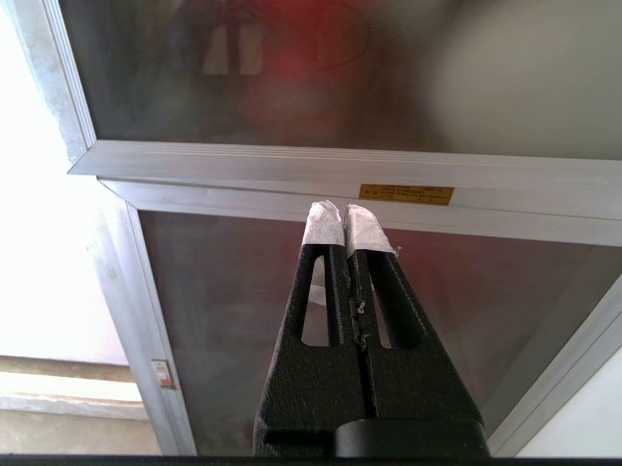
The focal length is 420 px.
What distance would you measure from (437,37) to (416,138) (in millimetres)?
87

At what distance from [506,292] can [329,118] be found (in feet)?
0.96

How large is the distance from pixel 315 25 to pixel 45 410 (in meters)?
1.26

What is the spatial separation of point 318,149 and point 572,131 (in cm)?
22.9

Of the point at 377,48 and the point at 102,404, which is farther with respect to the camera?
the point at 102,404

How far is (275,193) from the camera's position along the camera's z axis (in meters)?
0.41

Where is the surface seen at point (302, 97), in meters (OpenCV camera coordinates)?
(-0.007, -0.120, 0.371)

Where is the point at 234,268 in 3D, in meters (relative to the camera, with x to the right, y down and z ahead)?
(-0.089, 0.041, 0.492)

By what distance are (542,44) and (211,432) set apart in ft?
2.58

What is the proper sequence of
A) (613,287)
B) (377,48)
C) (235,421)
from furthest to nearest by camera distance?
(235,421) → (613,287) → (377,48)

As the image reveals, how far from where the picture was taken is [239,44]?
1.130 feet

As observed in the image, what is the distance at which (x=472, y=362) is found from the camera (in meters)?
0.59

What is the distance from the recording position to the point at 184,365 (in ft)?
2.10

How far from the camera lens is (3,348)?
1.04 meters

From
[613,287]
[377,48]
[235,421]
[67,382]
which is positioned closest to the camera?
[377,48]

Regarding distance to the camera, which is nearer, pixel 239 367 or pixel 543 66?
pixel 543 66

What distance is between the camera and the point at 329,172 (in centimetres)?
39.2

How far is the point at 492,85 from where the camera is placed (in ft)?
1.17

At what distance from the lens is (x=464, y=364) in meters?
0.59

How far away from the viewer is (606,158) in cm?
38.7

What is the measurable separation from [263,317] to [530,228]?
0.33 meters

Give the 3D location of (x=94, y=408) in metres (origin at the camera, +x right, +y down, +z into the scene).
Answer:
(-0.576, 0.467, 1.103)

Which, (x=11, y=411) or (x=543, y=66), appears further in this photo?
(x=11, y=411)
